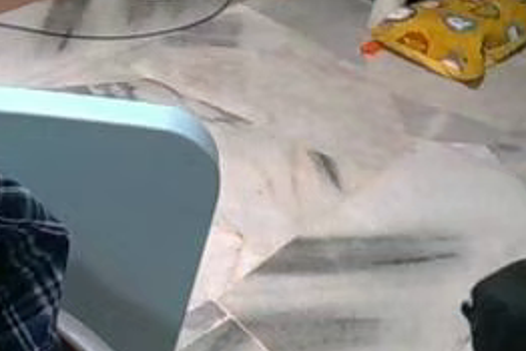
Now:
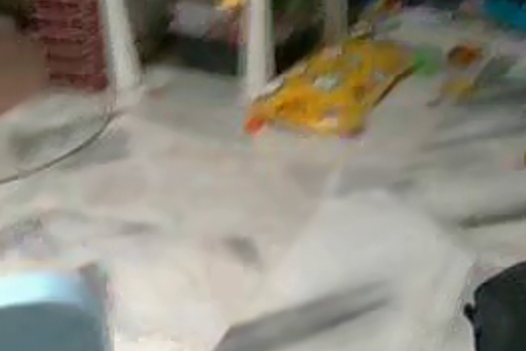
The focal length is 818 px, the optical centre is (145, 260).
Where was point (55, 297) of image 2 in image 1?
[179, 131]
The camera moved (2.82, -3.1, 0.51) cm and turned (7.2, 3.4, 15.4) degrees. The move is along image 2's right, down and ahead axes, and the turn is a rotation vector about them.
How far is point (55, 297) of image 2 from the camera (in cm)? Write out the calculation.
Same point in image 1: (179, 131)
Lens distortion: small
With the camera's turn undone = (179, 131) rotated by (-7.2, -3.4, -15.4) degrees = (109, 236)
Parallax in y = 236 − 297 = -61 px
Pixels from centre = 236 − 260 = -24 px
Depth = (focal length × move down − pixels from centre × move ahead) ÷ parallax = (818 × (-3.1) − (-24) × 0.51) ÷ (-61) = (-2535.8 − (-12.24)) ÷ (-61) = -2523.56 ÷ (-61) = 41.4 cm
